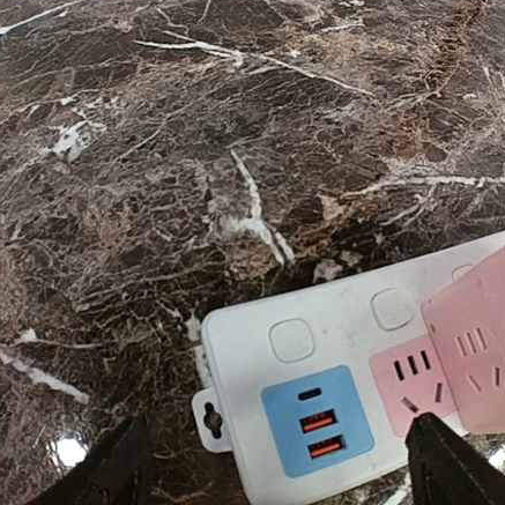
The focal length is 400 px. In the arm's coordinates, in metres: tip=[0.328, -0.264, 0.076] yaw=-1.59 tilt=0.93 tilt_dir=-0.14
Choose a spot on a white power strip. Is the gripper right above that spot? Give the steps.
White power strip: pixel (306, 359)
Going straight down, the gripper lands at: (269, 436)
Error right in the image ≈ 0.013 m
Error up in the image ≈ 0.027 m
Image right, in the arm's axes = (cos(yaw), sin(yaw)) = (cos(-1.59), sin(-1.59)) = (-0.019, -1.000)
Image up, in the arm's axes = (-sin(yaw), cos(yaw)) = (1.000, -0.019)
Move = error right × image right + error up × image up = 0.013 × (-0.019, -1.000) + 0.027 × (1.000, -0.019) = (0.027, -0.014) m
Target = tip + move = (0.328, -0.264) + (0.027, -0.014) = (0.355, -0.278) m
Distance to move = √(0.027² + (-0.014)²) = 0.030 m
Lined up (within 0.02 m)? 0.030 ≥ 0.02, so no
